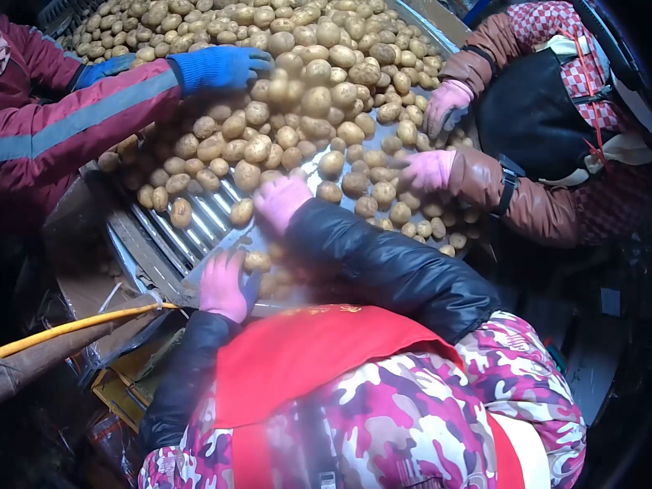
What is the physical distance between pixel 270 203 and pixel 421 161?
31.3 cm

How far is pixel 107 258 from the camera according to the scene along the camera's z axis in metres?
0.578

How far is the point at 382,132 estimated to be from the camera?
22.02 inches

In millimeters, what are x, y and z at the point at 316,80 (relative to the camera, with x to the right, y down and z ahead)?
(-11, -305, 396)

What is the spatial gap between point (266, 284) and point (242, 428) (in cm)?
34.5

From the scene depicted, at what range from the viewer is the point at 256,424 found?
145 millimetres

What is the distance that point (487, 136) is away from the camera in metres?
0.482

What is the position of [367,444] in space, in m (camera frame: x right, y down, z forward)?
(0.027, 0.118, 0.113)

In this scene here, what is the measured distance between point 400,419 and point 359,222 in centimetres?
26.2

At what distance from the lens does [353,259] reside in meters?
0.346

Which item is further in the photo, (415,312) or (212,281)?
(212,281)

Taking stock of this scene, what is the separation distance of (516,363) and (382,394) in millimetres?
124

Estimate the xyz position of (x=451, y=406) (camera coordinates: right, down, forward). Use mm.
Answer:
(85, 104, 124)

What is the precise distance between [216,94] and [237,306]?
39.3cm

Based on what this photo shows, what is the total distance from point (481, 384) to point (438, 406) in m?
0.071

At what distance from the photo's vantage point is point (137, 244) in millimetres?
391

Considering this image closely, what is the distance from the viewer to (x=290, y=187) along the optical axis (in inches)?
15.56

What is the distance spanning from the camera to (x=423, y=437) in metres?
0.106

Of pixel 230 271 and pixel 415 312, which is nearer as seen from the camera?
pixel 415 312

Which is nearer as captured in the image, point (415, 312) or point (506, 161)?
point (415, 312)

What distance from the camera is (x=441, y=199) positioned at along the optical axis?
53.1 cm
